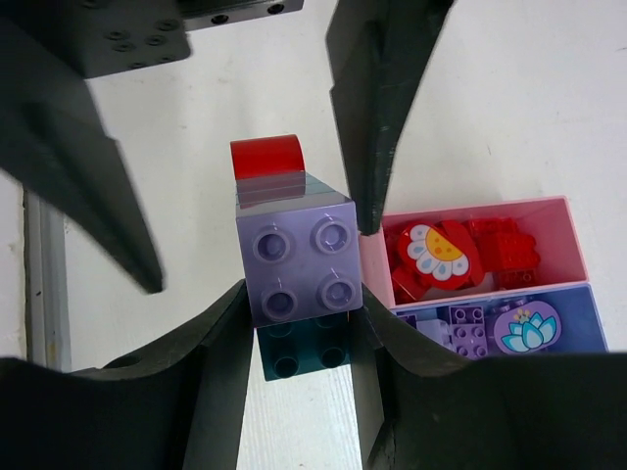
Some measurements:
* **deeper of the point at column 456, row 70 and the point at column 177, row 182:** The point at column 456, row 70
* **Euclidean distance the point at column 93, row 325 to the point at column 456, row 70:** 17.5 inches
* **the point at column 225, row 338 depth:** 3.7 inches
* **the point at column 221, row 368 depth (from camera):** 3.5 inches
